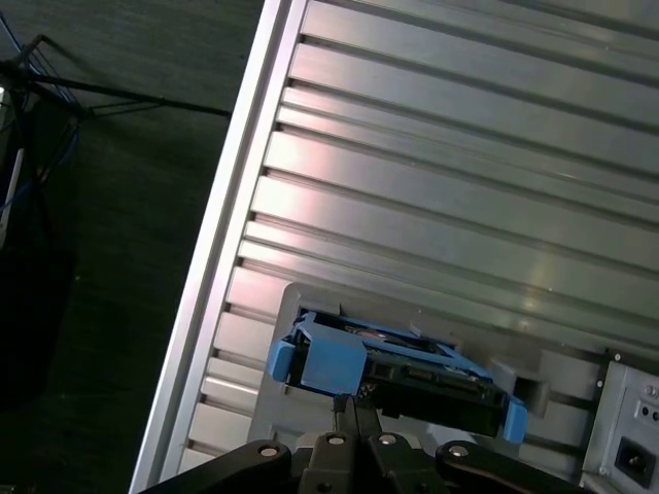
The distance from the camera to pixel (510, 65) is 34 centimetres.
The distance from the camera to pixel (492, 138) is 34 centimetres.
The distance from the camera to pixel (386, 65) is 35 centimetres.
The distance from the camera to pixel (310, 182) is 35 centimetres.
